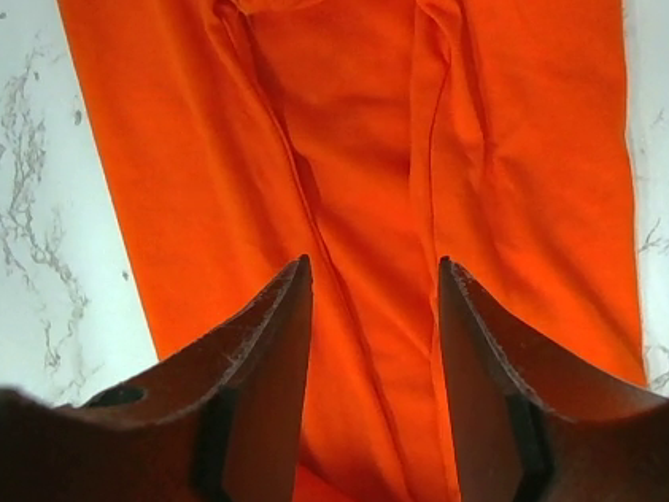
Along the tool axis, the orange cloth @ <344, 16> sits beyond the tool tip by 14.1 centimeters.
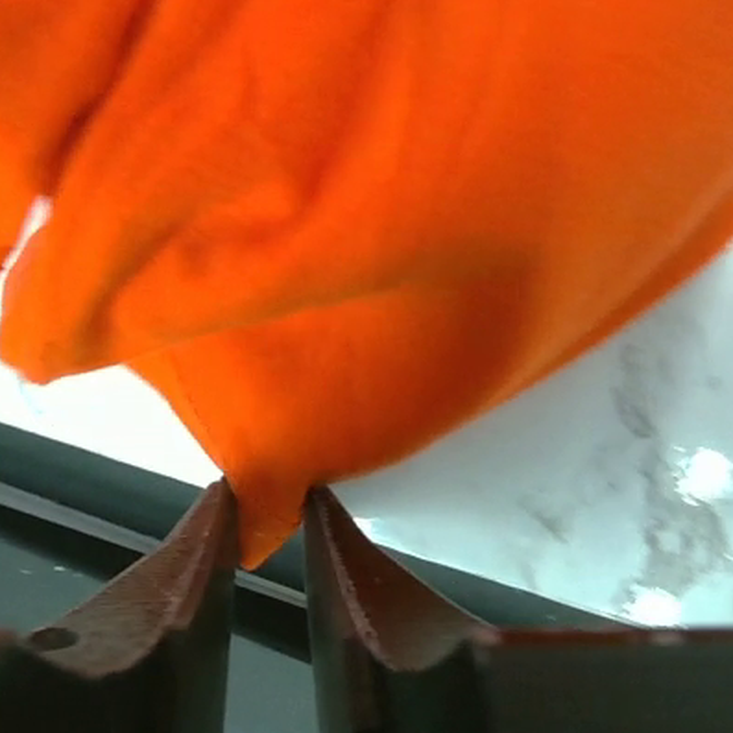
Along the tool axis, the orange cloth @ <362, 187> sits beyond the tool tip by 1.4 centimeters.
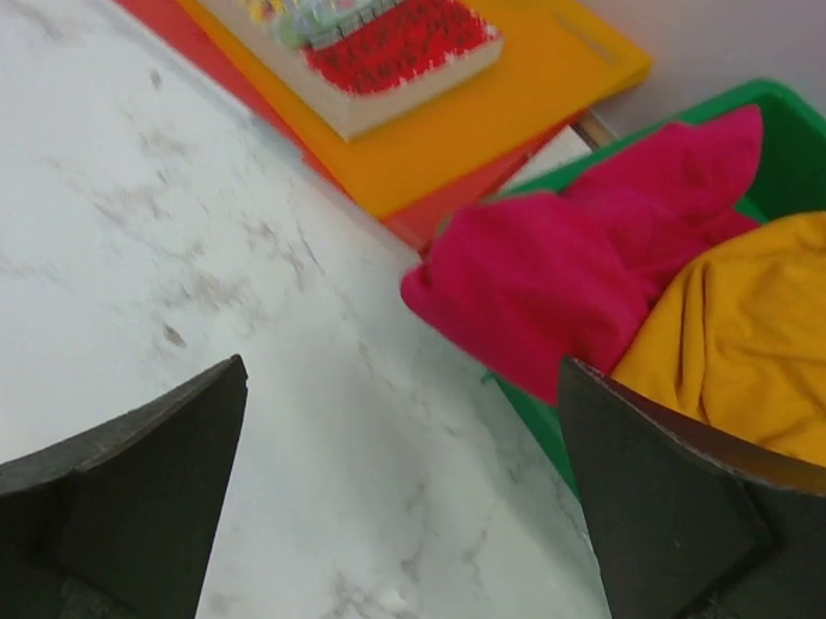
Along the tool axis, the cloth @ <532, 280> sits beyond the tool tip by 5.2 centimeters.
